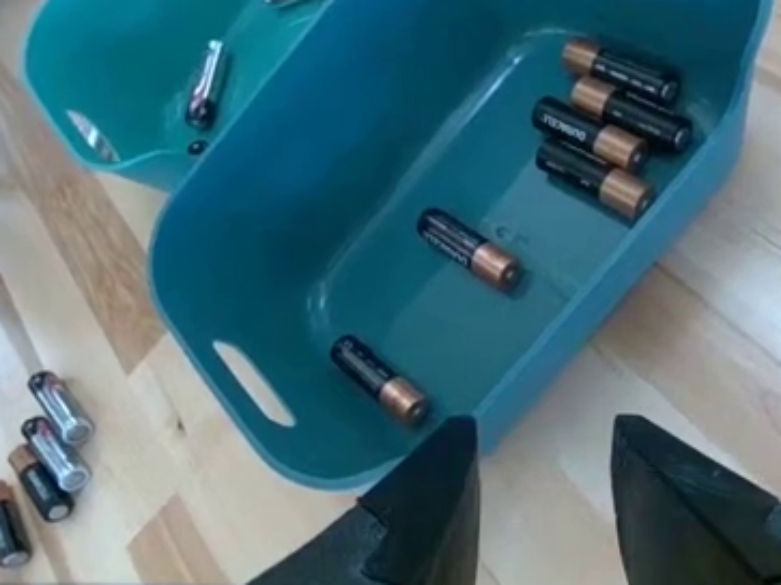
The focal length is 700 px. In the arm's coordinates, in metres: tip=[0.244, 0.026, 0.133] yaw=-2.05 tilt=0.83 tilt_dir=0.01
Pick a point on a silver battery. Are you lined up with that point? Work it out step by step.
Silver battery: at (61, 407)
Where the gripper would land if lowered vertically: (702, 521)
Error right in the picture ≈ -0.308 m
Error up in the picture ≈ 0.066 m
Picture right, in the arm's axes = (cos(yaw), sin(yaw)) = (cos(-2.05), sin(-2.05)) = (-0.461, -0.887)
Picture up, in the arm's axes = (-sin(yaw), cos(yaw)) = (0.887, -0.461)
Move = error right · picture right + error up · picture up = -0.308 · (-0.461, -0.887) + 0.066 · (0.887, -0.461) = (0.201, 0.243) m
Goal = tip + move = (0.244, 0.026) + (0.201, 0.243) = (0.445, 0.269) m
Distance to move = √(0.201² + 0.243²) = 0.315 m
Lined up (within 0.02 m)? 0.315 ≥ 0.02, so no
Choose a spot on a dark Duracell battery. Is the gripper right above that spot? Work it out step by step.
Dark Duracell battery: at (358, 360)
Where the gripper would land if lowered vertically: (702, 521)
Error right in the picture ≈ -0.124 m
Error up in the picture ≈ 0.066 m
Picture right, in the arm's axes = (cos(yaw), sin(yaw)) = (cos(-2.05), sin(-2.05)) = (-0.461, -0.887)
Picture up, in the arm's axes = (-sin(yaw), cos(yaw)) = (0.887, -0.461)
Move = error right · picture right + error up · picture up = -0.124 · (-0.461, -0.887) + 0.066 · (0.887, -0.461) = (0.116, 0.080) m
Goal = tip + move = (0.244, 0.026) + (0.116, 0.080) = (0.360, 0.106) m
Distance to move = √(0.116² + 0.080²) = 0.141 m
Lined up (within 0.02 m)? 0.141 ≥ 0.02, so no
